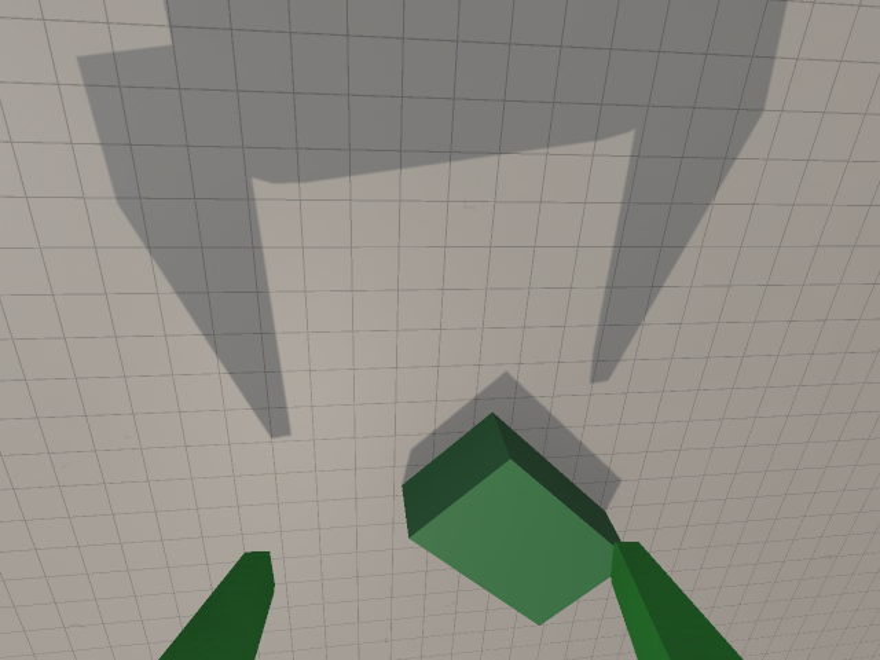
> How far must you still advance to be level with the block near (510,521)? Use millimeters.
19 millimeters
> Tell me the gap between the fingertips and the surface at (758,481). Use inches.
4.7 inches
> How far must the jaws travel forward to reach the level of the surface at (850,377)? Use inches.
2.0 inches
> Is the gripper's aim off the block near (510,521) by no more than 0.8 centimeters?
nope
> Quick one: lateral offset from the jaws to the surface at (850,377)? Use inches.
right: 5.0 inches
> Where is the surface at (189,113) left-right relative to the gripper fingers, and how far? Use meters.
left: 0.052 meters
